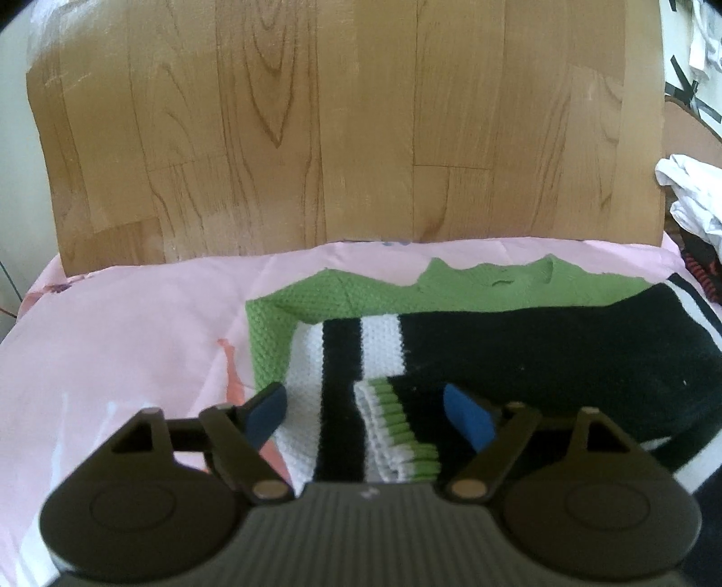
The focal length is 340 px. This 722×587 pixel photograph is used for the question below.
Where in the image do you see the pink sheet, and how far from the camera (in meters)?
(127, 343), 0.199 meters

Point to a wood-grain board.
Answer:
(343,127)

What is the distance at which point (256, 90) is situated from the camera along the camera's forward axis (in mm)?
228

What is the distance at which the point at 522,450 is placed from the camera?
0.071 m

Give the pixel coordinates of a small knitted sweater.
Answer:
(519, 352)

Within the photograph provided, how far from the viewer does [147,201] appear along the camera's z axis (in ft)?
0.850

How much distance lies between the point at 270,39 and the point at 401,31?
0.112m

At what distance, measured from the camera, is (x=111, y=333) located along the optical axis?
206mm

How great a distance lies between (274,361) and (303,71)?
235 mm

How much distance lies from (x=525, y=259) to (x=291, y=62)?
0.281 metres

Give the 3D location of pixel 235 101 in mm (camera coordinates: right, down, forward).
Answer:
(-114, -174, 229)

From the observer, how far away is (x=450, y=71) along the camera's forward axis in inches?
9.62

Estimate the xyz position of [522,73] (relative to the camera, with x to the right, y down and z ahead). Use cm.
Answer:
(14.9, -23.0, 24.7)

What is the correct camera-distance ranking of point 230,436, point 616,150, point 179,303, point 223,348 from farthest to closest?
point 616,150 > point 179,303 > point 223,348 > point 230,436

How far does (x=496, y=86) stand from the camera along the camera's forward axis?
25.5 centimetres

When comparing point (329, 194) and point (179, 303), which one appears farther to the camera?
point (329, 194)

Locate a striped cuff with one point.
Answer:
[397,434]

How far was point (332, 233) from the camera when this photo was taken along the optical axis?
32.2 cm

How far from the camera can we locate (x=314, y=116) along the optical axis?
25.5 centimetres

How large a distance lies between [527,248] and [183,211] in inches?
13.76

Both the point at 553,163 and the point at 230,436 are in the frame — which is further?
the point at 553,163
